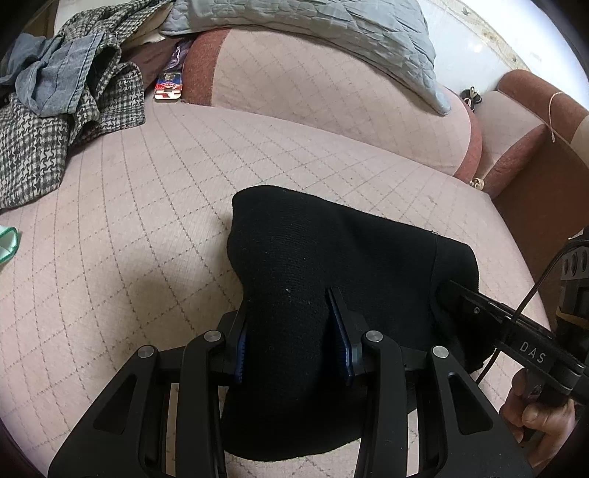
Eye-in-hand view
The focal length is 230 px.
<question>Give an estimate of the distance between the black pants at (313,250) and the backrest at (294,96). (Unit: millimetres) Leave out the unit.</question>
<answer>338</answer>
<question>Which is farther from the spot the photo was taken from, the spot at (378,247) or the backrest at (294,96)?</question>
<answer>backrest at (294,96)</answer>
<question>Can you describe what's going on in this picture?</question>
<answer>A black gripper is positioned at a dark piece of fabric on a pale pink quilted sofa. Behind it are a grey quilted item draped over the back cushion and a pile of clothes with a black-and-white pattern and some denim. A person's hand is visible on the right, by the black equipment.</answer>
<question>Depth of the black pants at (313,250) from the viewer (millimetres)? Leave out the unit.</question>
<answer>121</answer>
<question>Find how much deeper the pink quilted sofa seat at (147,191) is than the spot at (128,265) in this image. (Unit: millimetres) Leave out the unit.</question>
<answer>44</answer>
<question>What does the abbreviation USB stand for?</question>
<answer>Universal Serial Bus</answer>
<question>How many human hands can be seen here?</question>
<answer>One hand is visible, at the right edge.</answer>
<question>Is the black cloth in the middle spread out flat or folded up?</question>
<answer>It is folded up into a bundle.</answer>
